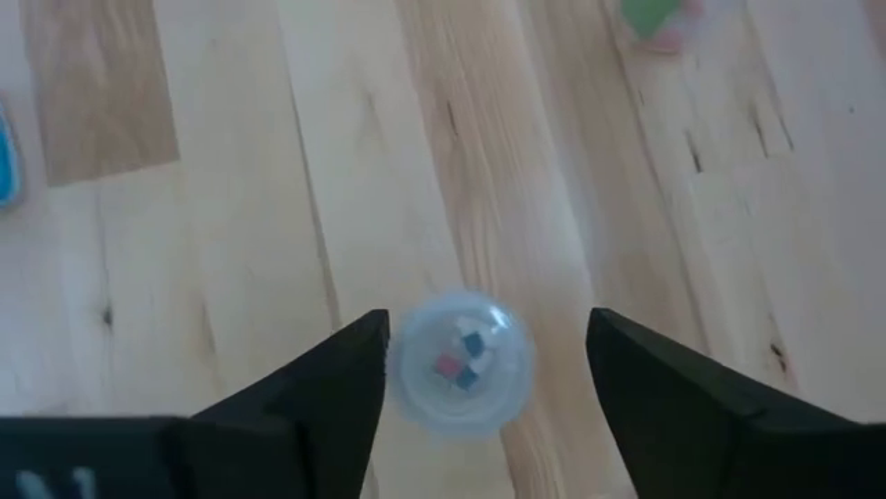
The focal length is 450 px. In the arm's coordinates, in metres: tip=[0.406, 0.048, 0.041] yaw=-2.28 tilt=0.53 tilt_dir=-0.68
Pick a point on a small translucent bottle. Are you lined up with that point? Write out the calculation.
Small translucent bottle: at (460, 352)
Where the gripper would land: (483, 328)
Error right in the picture ≈ -0.008 m
Error up in the picture ≈ -0.008 m
Picture right, in the arm's axes = (cos(yaw), sin(yaw)) = (cos(-2.28), sin(-2.28)) = (-0.651, -0.759)
Picture up, in the arm's axes = (-sin(yaw), cos(yaw)) = (0.759, -0.651)
Move = error right * picture right + error up * picture up = -0.008 * (-0.651, -0.759) + (-0.008) * (0.759, -0.651) = (-0.001, 0.011) m
Goal = tip + move = (0.406, 0.048) + (-0.001, 0.011) = (0.405, 0.059) m
Distance to move = sqrt((-0.001)^2 + 0.011^2) = 0.011 m
Lined up (within 0.02 m)? 0.011 < 0.02, so yes
